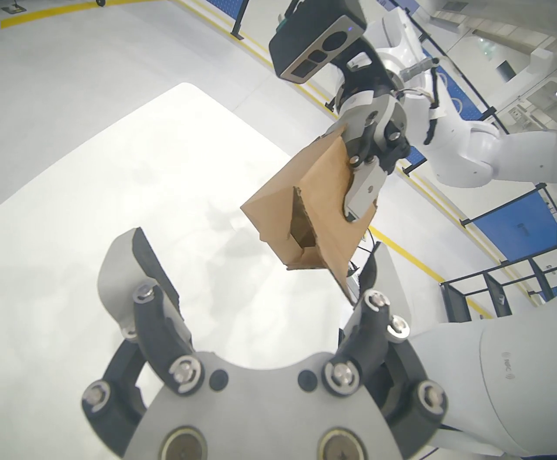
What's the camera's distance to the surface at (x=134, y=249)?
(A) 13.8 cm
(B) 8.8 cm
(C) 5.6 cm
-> B
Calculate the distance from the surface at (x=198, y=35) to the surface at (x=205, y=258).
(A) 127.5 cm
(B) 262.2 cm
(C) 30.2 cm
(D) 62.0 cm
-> B
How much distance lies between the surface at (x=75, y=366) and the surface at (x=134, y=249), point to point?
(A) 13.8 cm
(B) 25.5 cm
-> B
